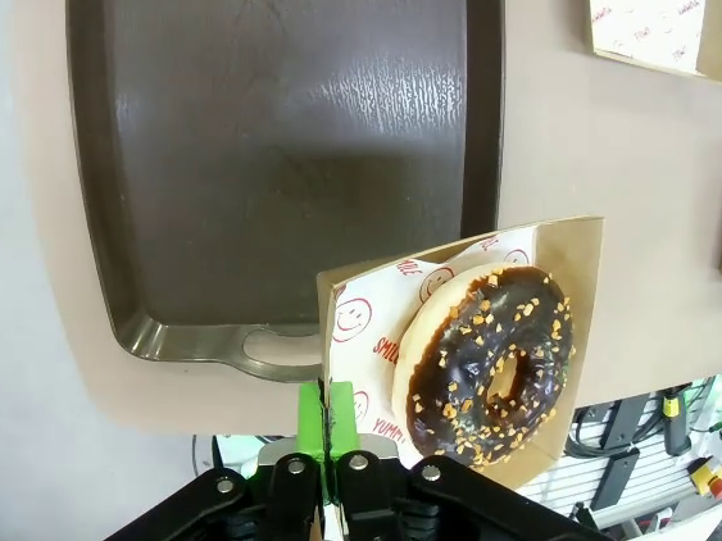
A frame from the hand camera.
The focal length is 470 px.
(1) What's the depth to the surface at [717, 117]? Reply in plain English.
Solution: The surface at [717, 117] has a depth from the camera of 31.6 cm.
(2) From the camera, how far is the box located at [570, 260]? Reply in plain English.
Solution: The estimated depth of the box located at [570, 260] from the camera is 18.3 cm.
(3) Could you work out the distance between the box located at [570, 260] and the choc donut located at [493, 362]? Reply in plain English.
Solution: The direct distance between the box located at [570, 260] and the choc donut located at [493, 362] works out to 5.7 cm.
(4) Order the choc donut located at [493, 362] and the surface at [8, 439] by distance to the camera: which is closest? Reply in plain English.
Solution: Weighing the choc donut located at [493, 362] against the surface at [8, 439] for camera distance, the nearer is the choc donut located at [493, 362].
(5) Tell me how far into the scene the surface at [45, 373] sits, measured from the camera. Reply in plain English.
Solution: The surface at [45, 373] is at a depth of 133.0 cm.
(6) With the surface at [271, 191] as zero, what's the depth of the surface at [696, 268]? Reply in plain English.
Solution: The distance from the camera to the surface at [696, 268] exceeds that to the surface at [271, 191] by 6.1 cm.
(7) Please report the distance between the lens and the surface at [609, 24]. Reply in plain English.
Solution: In this image, the depth of the surface at [609, 24] is roughly 28.2 cm.
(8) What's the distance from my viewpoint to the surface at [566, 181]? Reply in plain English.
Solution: As far as I can tell, the surface at [566, 181] is 33.1 cm from the camera.
